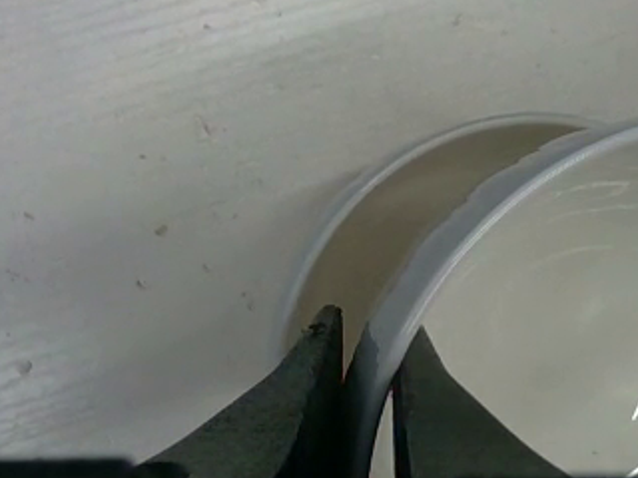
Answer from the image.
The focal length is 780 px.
Is the surface at column 363, row 435 out past 27 cm from the camera?
[A] No
[B] Yes
[A] No
I want to know how far the surface at column 417, row 6 is from the camera.
[A] 7.7 cm
[B] 21.7 cm
[C] 12.9 cm
[D] 36.2 cm
[B] 21.7 cm
Please tell me the depth of the surface at column 613, row 222 as seen from the camera.
[A] 7.4 cm
[B] 15.5 cm
[C] 10.7 cm
[B] 15.5 cm
Compared with the surface at column 180, row 114, is the surface at column 312, row 389 farther from the camera?
[A] Yes
[B] No
[B] No
What's the distance to the surface at column 16, row 425 from the camera position?
[A] 21.4 cm
[B] 13.6 cm
[A] 21.4 cm
